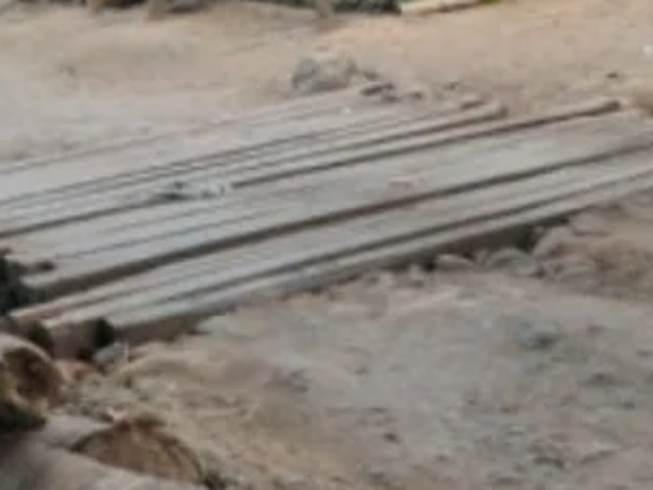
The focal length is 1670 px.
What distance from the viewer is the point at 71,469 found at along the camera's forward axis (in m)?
3.23

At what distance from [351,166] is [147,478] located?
3.63m

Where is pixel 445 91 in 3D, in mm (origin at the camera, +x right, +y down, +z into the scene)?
(594, -770, 8495)

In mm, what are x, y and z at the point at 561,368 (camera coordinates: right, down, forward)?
(614, 325, 4436)

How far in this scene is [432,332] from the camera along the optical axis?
4814 millimetres

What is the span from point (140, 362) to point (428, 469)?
1.11 m

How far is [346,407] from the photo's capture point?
169 inches

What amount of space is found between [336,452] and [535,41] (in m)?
6.08

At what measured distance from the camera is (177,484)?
3077 mm

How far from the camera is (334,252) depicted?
5433 mm

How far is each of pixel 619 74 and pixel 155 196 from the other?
2.83m

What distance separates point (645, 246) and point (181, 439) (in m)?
1.96

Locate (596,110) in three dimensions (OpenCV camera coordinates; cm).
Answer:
(113, -56, 719)

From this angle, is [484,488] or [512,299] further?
[512,299]

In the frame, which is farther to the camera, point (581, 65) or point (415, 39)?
point (415, 39)

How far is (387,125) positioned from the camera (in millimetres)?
7275

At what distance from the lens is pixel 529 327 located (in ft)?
15.6

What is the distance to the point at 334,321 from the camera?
4.95 metres

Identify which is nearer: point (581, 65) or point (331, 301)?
point (331, 301)

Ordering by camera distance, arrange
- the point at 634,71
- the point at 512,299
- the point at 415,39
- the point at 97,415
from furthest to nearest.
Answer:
the point at 415,39, the point at 634,71, the point at 512,299, the point at 97,415

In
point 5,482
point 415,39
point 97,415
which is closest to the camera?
point 5,482

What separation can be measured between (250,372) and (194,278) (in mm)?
795

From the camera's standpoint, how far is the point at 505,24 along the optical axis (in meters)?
10.7
